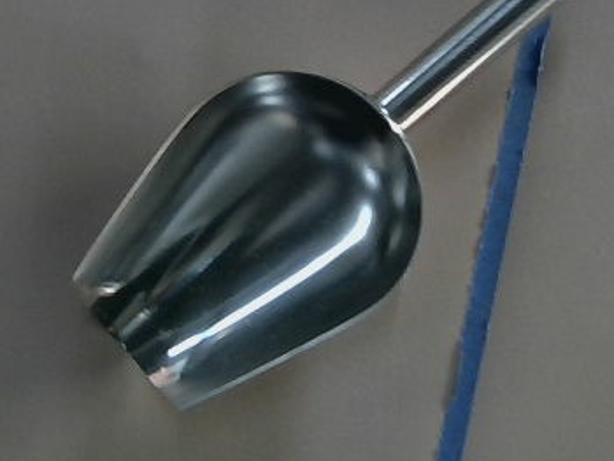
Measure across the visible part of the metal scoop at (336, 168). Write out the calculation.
Real span ~ 21.4 cm
Endpoints: (112, 336), (550, 8)
Span in the image = sqrt((550 - 112)**2 + (336 - 8)**2) = 547 px
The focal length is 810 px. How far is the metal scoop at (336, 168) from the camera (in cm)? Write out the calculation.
Distance from the camera = focal length * real span / span in the image = 810 * 21.4 / 547 = 31.7 cm
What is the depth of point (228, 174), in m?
0.31
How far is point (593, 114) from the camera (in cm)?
32.4
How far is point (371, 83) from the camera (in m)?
0.33
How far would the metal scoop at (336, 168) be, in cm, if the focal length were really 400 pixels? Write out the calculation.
Distance from the camera = focal length * real span / span in the image = 400 * 21.4 / 547 = 15.6 cm
